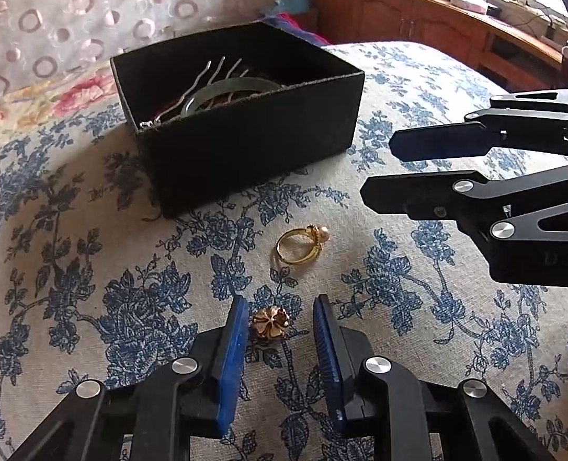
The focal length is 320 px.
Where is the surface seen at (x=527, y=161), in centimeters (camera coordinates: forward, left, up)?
(21.5, -21.1, 5.9)

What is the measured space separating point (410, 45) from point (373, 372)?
446mm

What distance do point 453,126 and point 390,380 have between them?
128 mm

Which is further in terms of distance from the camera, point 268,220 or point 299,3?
point 299,3

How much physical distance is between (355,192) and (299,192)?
0.032 m

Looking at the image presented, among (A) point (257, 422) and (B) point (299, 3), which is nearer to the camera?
(A) point (257, 422)

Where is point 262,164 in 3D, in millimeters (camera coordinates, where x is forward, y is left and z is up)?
(172, 11, 36)

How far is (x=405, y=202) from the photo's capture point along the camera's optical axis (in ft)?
0.395

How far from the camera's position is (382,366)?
0.071 metres

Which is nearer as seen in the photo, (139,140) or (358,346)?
(358,346)

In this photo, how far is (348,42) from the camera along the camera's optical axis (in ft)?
5.044

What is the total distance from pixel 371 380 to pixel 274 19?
152.4cm

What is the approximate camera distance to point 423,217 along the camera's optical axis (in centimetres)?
11.8

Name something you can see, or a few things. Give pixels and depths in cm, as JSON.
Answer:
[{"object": "bed", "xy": [21, 287], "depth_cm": 13.1}]

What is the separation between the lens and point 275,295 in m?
0.139

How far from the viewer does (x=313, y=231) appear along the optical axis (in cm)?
15.1

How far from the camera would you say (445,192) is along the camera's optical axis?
109 millimetres

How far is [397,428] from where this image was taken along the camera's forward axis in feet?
0.169
